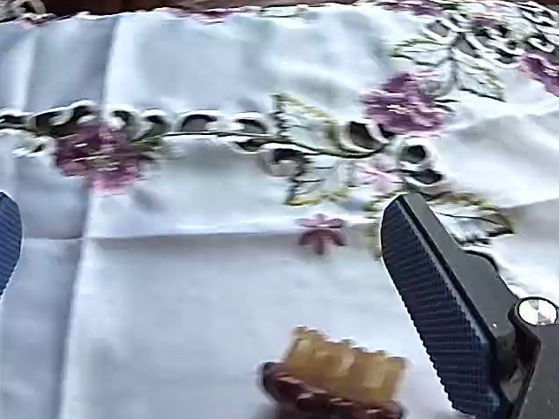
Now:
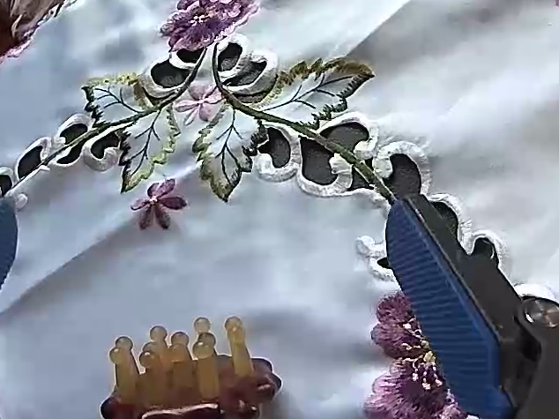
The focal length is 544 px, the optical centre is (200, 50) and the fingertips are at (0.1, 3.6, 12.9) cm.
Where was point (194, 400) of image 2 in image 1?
[366, 399]
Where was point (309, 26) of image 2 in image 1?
[481, 170]
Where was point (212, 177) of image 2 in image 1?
[375, 237]
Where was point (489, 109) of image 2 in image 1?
out of view
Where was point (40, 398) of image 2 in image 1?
[131, 337]
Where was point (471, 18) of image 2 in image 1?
out of view
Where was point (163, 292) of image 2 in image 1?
[300, 302]
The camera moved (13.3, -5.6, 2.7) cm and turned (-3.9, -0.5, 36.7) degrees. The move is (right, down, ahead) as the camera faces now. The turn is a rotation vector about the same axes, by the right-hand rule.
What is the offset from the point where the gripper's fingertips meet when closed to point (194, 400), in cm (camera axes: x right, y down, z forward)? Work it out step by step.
Same point in image 1: (366, 399)
Lens distortion: too large to triangulate
Depth by eye ≈ 14.9 cm
Right of the camera ≈ -0.2 cm
Down from the camera ≈ 11.3 cm
Offset = (right, down, depth) - fingertips = (-0.2, 11.3, 14.9) - (0.1, 3.6, 12.9) = (-0.3, 7.7, 2.0) cm
Between the fingers? no
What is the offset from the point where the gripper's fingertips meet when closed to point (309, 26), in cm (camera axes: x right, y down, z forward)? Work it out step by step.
Same point in image 1: (481, 170)
Lens distortion: too large to triangulate
Depth by eye ≈ 28.7 cm
Right of the camera = (x - centre x) × depth / focal length = (309 - 200) × 28.7 / 544 = 5.8 cm
Down from the camera = (y - centre y) × depth / focal length = (26 - 50) × 28.7 / 544 = -1.3 cm
Offset = (right, down, depth) - fingertips = (5.8, -1.3, 28.7) - (0.1, 3.6, 12.9) = (5.7, -4.9, 15.8) cm
Between the fingers? no
